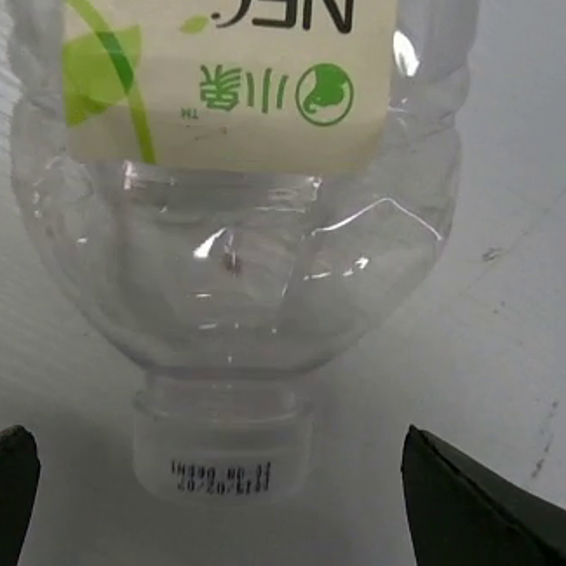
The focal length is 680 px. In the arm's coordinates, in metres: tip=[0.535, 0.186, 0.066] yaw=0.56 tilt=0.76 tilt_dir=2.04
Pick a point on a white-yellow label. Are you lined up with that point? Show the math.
White-yellow label: at (218, 53)
Going straight down, the gripper lands at: (218, 443)
Offset right in the picture ≈ -0.002 m
Offset up in the picture ≈ 0.070 m
Picture right, in the arm's axes = (cos(yaw), sin(yaw)) = (cos(0.56), sin(0.56)) = (0.847, 0.531)
Picture up, in the arm's axes = (-sin(yaw), cos(yaw)) = (-0.531, 0.847)
Move = offset right * picture right + offset up * picture up = -0.002 * (0.847, 0.531) + 0.070 * (-0.531, 0.847) = (-0.039, 0.058) m
Target = tip + move = (0.535, 0.186) + (-0.039, 0.058) = (0.496, 0.244) m
Distance to move = sqrt((-0.039)^2 + 0.058^2) = 0.070 m
Lined up (within 0.02 m)? 0.070 >= 0.02, so no
